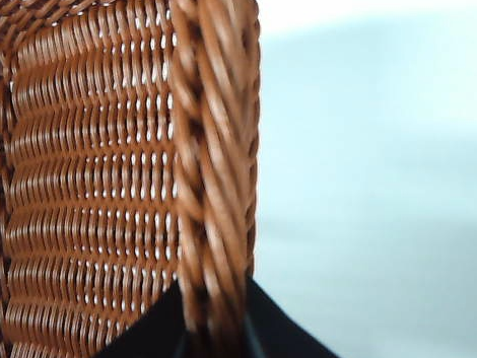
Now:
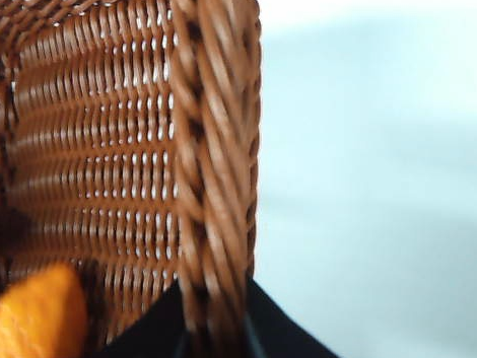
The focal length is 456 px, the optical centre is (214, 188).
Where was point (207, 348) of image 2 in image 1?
on the gripper
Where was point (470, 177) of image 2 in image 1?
[387, 211]
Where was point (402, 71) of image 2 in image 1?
[326, 115]
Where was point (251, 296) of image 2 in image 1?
on the gripper
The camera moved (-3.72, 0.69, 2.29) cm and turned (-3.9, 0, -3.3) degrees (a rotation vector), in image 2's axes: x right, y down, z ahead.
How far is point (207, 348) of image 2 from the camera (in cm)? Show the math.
Match in image 1: it moves with the camera, so can't triangulate
Depth by eye ≈ 9.9 cm
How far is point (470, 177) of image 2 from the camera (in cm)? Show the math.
Match in image 1: (387, 211)
Lens distortion: small
Corrected for the turn = (387, 211) rotated by (3.9, 0, 3.3) degrees = (386, 190)
Parallax in x = 386 - 470 = -84 px
Pixels from centre = 386 - 214 = 172 px
Depth = (focal length · move right - pixels from centre · move ahead) / parallax = (456 · (-3.72) - 172 · 2.29) / (-84) = (-1696.32 - 393.88) / (-84) = -2090.2 / (-84) = 24.9 cm
